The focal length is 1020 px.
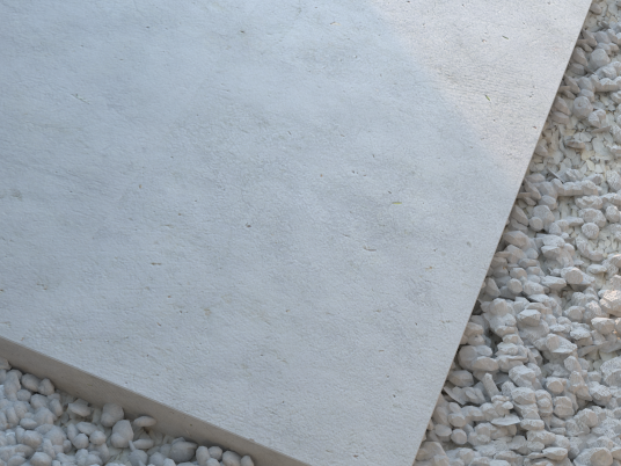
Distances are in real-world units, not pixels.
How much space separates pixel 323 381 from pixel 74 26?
3.52 feet

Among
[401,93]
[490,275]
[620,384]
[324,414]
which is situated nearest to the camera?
[324,414]

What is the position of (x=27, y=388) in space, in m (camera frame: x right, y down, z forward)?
(-0.55, 0.30, 2.02)

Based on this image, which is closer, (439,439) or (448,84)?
(439,439)

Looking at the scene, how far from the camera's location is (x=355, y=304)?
216cm

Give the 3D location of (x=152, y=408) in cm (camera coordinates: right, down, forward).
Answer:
(-30, 33, 197)

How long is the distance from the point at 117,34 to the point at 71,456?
105 centimetres

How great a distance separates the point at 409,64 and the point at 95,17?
752 millimetres

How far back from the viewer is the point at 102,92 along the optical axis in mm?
2423

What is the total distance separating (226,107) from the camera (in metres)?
2.46

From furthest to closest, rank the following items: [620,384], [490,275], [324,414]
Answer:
[490,275] > [620,384] > [324,414]

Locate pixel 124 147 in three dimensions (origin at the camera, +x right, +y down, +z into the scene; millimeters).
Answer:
(-397, -177, 2331)

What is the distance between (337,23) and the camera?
2704mm

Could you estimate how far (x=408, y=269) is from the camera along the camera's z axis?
7.34 ft

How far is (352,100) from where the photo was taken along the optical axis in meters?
2.54

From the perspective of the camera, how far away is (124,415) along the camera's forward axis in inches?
80.0

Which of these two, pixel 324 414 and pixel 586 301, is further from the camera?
pixel 586 301

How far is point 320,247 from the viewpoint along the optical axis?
88.2 inches

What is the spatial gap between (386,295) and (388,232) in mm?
173

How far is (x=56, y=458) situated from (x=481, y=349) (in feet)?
2.97

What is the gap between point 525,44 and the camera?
9.12 ft

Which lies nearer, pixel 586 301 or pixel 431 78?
pixel 586 301

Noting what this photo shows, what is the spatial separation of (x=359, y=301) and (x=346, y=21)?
2.85 feet
